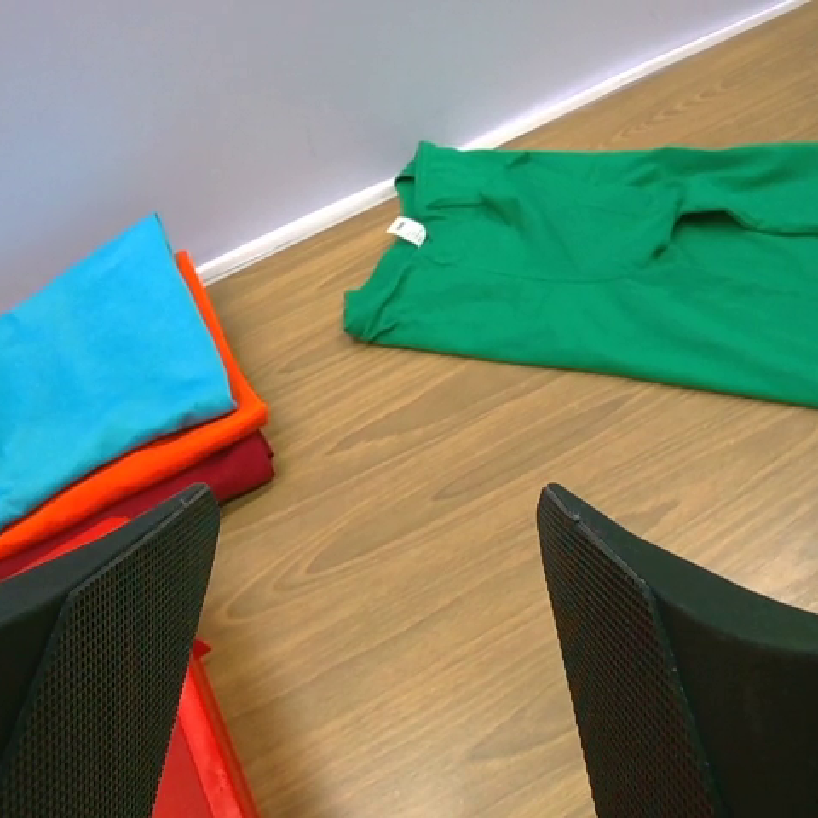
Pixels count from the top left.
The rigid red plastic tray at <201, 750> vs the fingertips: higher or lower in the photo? lower
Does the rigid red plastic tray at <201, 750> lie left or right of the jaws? left
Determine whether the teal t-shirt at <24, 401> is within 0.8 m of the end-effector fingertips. yes
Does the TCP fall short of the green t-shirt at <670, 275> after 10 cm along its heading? yes
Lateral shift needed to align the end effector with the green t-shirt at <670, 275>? right by 0.207 m
